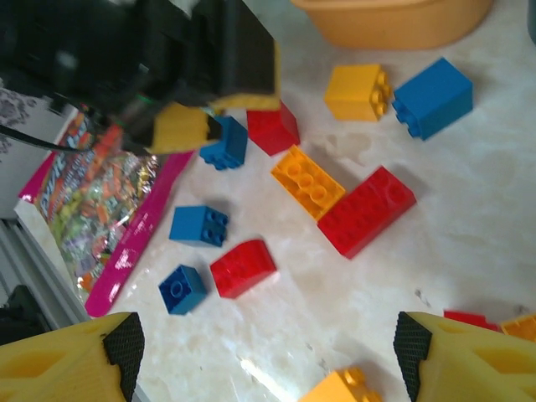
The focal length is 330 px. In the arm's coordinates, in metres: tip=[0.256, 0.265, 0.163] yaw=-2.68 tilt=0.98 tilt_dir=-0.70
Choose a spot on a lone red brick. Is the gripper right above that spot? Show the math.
Lone red brick: at (244, 266)
Where the gripper would land: (389, 340)
Error right in the image: about -0.100 m
Error up in the image: about 0.057 m
Image right, in the arm's axes = (cos(yaw), sin(yaw)) = (cos(-2.68), sin(-2.68)) = (-0.895, -0.445)
Image up, in the arm's axes = (-sin(yaw), cos(yaw)) = (0.445, -0.895)
Move = error right * image right + error up * image up = -0.100 * (-0.895, -0.445) + 0.057 * (0.445, -0.895) = (0.115, -0.007) m
Target = tip + move = (0.256, 0.265) + (0.115, -0.007) = (0.371, 0.258) m
Length of the move = sqrt(0.115^2 + (-0.007)^2) = 0.115 m
Lined up (within 0.02 m)? 0.115 >= 0.02, so no
